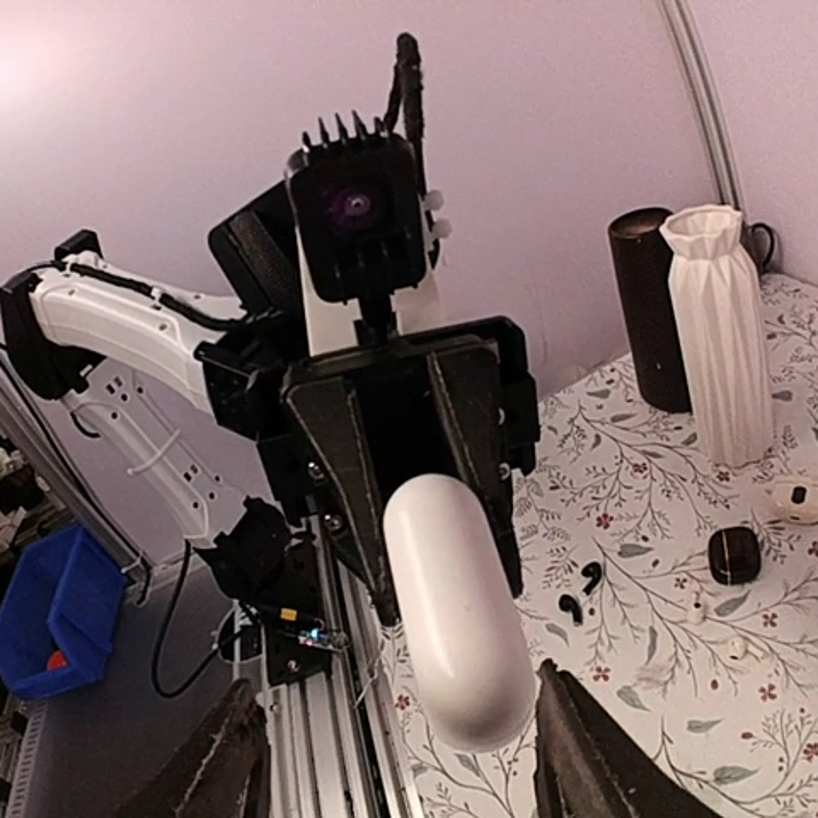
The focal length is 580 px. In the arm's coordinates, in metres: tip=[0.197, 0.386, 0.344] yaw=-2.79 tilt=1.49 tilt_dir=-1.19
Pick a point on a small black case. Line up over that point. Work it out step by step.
Small black case: pixel (733, 546)
Spot straight below the gripper: (431, 735)
Error right in the picture: about 0.161 m
Error up in the picture: about 0.238 m
Picture right, in the arm's axes = (cos(yaw), sin(yaw)) = (cos(-2.79), sin(-2.79)) = (-0.939, -0.344)
Picture up, in the arm's axes = (-sin(yaw), cos(yaw)) = (0.344, -0.939)
Move = error right * picture right + error up * picture up = 0.161 * (-0.939, -0.344) + 0.238 * (0.344, -0.939) = (-0.069, -0.279) m
New position = tip + move = (0.197, 0.386) + (-0.069, -0.279) = (0.128, 0.107) m
Distance to move = sqrt((-0.069)^2 + (-0.279)^2) = 0.287 m
Already lined up (within 0.02 m)? 0.287 >= 0.02, so no
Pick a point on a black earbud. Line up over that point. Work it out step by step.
Black earbud: pixel (592, 571)
Spot straight below the gripper: (431, 735)
Error right in the picture: about 0.043 m
Error up in the picture: about 0.287 m
Picture right, in the arm's axes = (cos(yaw), sin(yaw)) = (cos(-2.79), sin(-2.79)) = (-0.939, -0.344)
Picture up, in the arm's axes = (-sin(yaw), cos(yaw)) = (0.344, -0.939)
Move = error right * picture right + error up * picture up = 0.043 * (-0.939, -0.344) + 0.287 * (0.344, -0.939) = (0.058, -0.284) m
New position = tip + move = (0.197, 0.386) + (0.058, -0.284) = (0.255, 0.102) m
Distance to move = sqrt(0.058^2 + (-0.284)^2) = 0.290 m
Already lined up (within 0.02 m)? 0.290 >= 0.02, so no
